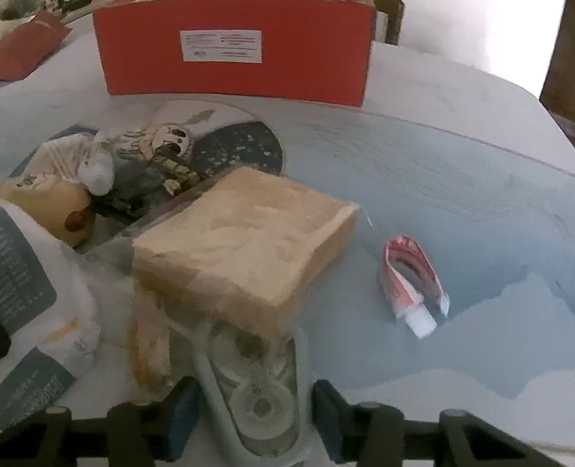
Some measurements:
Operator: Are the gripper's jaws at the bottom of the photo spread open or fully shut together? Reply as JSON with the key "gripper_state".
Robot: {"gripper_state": "open"}
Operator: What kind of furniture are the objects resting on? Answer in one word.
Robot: Table
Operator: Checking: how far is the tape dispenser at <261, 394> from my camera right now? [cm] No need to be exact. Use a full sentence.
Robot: The z-distance from the camera to the tape dispenser at <261, 394> is 13 centimeters.
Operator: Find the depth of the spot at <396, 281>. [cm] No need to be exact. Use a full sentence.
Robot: The camera sees the spot at <396, 281> at a depth of 19 centimeters.
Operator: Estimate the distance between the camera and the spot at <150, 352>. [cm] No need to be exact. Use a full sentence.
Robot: As far as I can tell, the spot at <150, 352> is 16 centimeters from the camera.
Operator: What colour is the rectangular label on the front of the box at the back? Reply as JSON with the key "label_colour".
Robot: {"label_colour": "white"}
